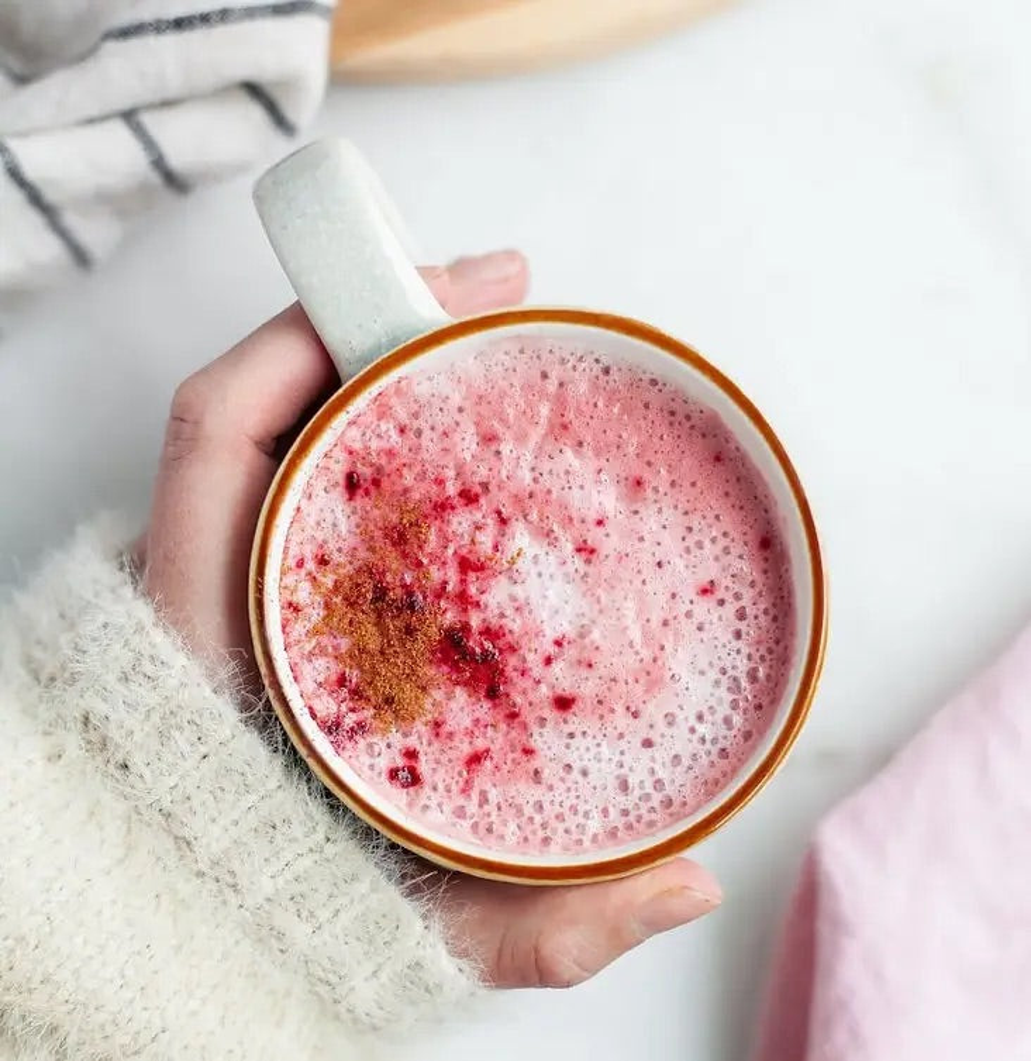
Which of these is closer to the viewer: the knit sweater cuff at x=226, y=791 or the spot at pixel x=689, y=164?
The knit sweater cuff at x=226, y=791 is closest.
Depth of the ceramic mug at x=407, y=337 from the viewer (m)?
That's 0.329 meters.
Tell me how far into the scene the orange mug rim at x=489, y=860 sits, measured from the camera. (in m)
I'd say 0.325 meters.
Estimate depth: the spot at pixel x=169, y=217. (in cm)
The camera is 40.4 centimeters from the spot at pixel x=169, y=217.
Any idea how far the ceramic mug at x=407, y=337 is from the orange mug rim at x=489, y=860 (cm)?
Looks like 8.4 centimeters.
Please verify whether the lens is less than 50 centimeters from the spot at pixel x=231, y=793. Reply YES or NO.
YES.
